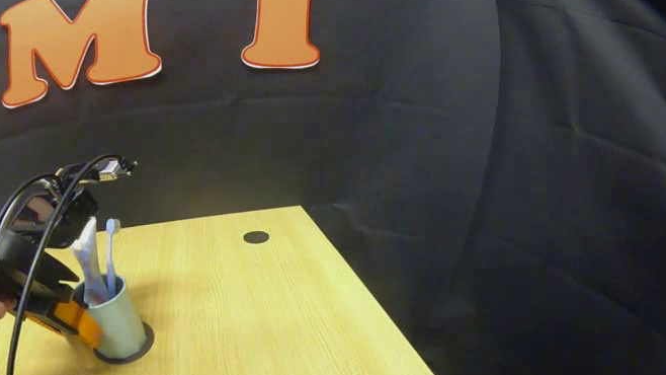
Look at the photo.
I want to know how far point 230,131 is from the camera. (Unit: inches) Digits only.
=> 25
Check whether the distance from the camera to point 95,36 exceeds 10 inches. True or false?
=> True
Check: point 432,136 nearer than 10 inches to camera? True or false?
=> False
What's the range from the camera to point 469,41, in inches? Digits only.
=> 22
Which one is more in the foreground, point 268,152 or point 96,101?
=> point 96,101
Point 228,244 — depth, in inches? Digits only.
=> 24
